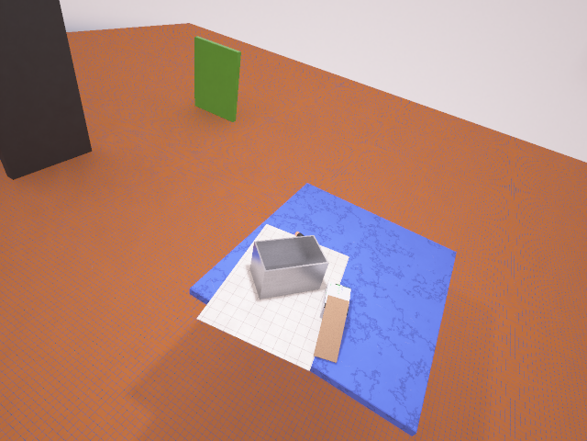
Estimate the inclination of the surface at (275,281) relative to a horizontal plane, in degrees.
90
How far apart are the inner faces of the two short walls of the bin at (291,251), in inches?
7
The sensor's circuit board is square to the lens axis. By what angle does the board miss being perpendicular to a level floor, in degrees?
39
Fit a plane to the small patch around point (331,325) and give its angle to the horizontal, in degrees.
24
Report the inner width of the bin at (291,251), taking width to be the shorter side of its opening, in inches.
4
